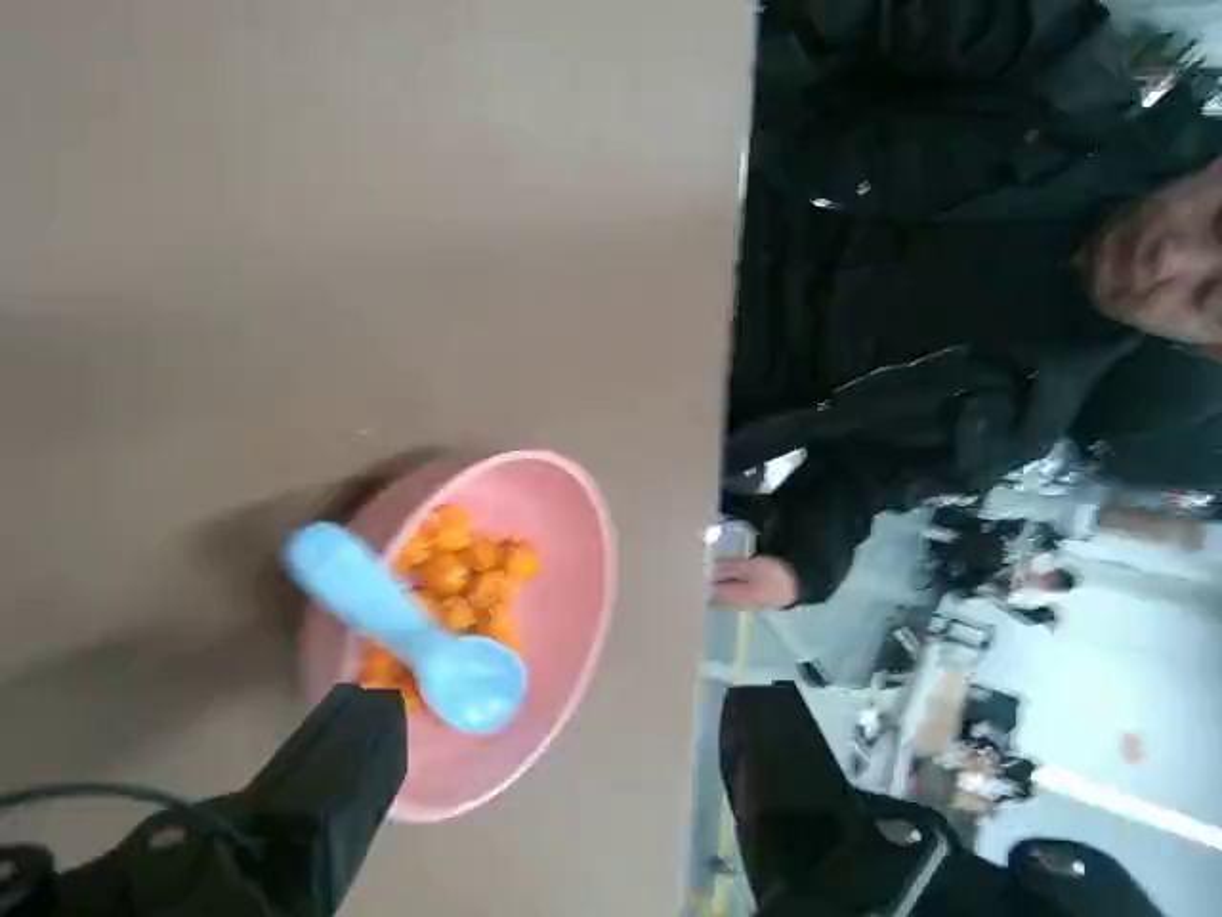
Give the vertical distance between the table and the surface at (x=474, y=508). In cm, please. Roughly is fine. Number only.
2
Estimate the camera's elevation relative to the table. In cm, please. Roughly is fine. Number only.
22
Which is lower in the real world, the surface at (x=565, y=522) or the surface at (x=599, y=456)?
surface at (x=599, y=456)
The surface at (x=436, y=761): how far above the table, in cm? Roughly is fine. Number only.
4
